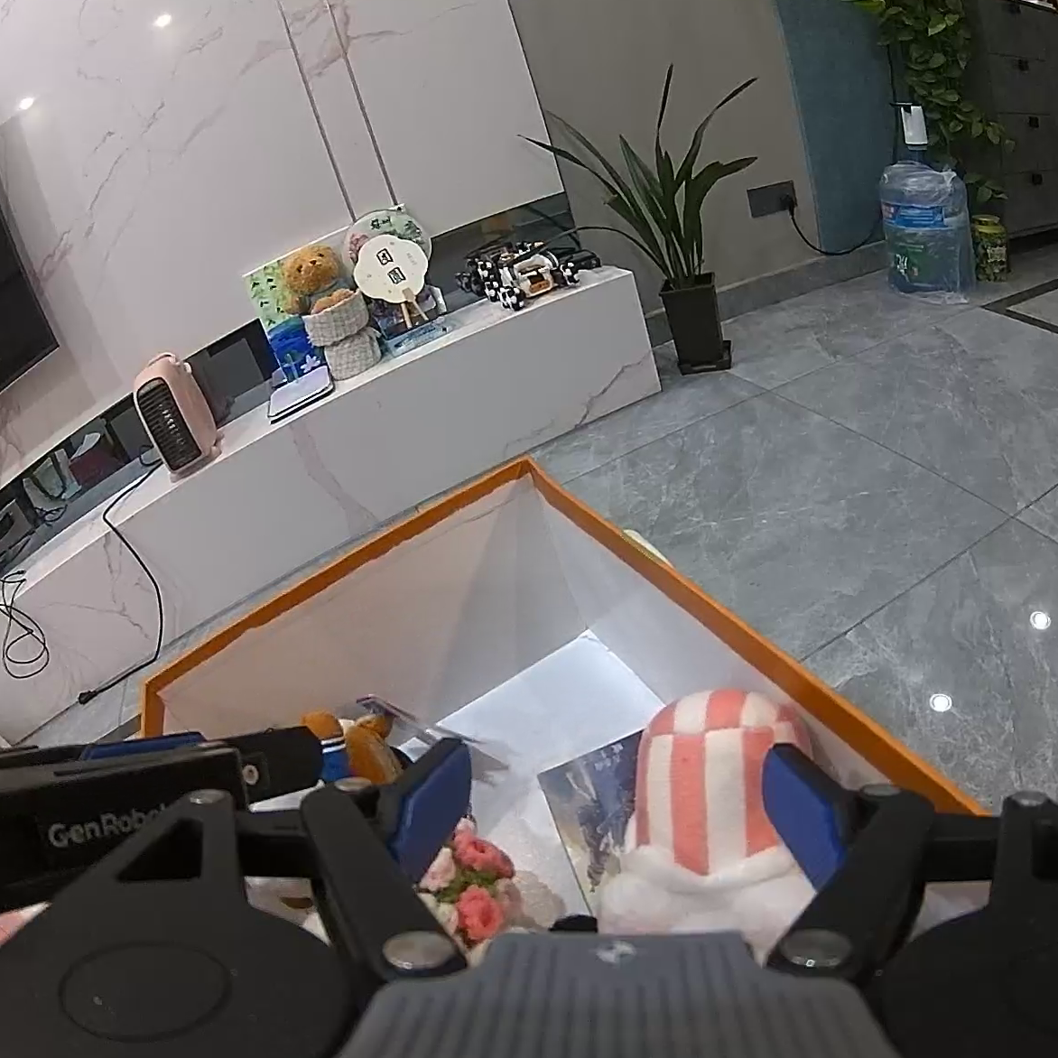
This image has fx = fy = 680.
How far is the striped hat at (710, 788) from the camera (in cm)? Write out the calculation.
Physical size ≈ 4.9 cm
Opposite edges: (683, 867), (744, 691)
Size in the image = √((744 − 683)² + (867 − 691)²) = 186 px
Distance = focal length × physical size / size in the image = 680 × 4.9 / 186 = 17.9 cm
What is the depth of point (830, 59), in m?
1.471
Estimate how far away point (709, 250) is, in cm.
169.9
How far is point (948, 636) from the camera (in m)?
0.818
